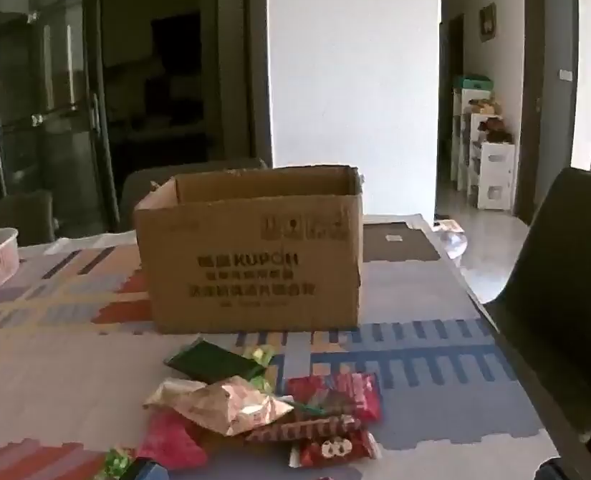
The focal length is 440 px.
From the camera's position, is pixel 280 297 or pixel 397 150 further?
pixel 397 150

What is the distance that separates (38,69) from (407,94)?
5.294ft

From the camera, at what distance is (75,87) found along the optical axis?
170.3cm

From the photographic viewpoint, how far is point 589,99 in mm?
2120

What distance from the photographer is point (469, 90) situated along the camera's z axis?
3.855 m

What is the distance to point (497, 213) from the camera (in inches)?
138.63

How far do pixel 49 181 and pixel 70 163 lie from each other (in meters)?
0.161

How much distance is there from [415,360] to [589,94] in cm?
255.4

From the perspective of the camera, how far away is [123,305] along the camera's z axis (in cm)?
57.3

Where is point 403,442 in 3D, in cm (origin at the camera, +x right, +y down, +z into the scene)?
(8.1, 15.2, 30.2)

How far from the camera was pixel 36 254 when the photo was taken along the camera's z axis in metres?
0.867

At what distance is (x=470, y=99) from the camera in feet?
12.690

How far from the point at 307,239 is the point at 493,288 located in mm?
2051

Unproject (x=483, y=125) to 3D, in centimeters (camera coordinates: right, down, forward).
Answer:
(162.9, -108.5, 362.6)

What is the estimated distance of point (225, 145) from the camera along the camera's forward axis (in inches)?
71.65

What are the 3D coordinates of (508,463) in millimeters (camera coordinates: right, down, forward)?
(155, 159, 264)

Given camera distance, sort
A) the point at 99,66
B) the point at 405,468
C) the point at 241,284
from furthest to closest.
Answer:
the point at 99,66, the point at 241,284, the point at 405,468

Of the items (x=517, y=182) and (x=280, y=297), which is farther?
(x=517, y=182)

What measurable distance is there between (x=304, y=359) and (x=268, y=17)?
1.391 metres

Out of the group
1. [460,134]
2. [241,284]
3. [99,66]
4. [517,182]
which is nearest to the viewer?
[241,284]

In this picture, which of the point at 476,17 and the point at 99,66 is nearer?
the point at 99,66

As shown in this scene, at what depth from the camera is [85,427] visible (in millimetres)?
341

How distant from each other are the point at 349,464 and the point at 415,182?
56.36 inches
